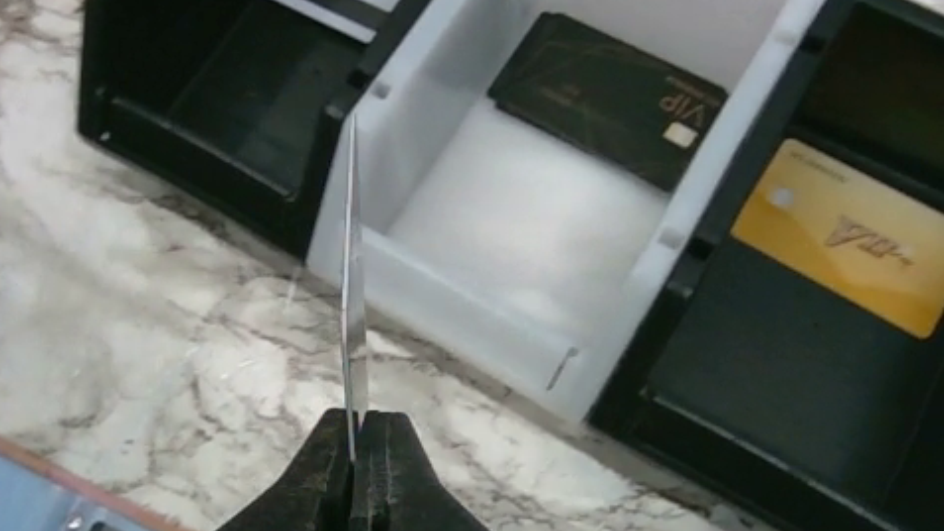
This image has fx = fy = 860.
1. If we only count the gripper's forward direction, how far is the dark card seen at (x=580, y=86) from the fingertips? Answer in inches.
9 inches
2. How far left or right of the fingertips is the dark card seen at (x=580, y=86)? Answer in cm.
Right 9 centimeters
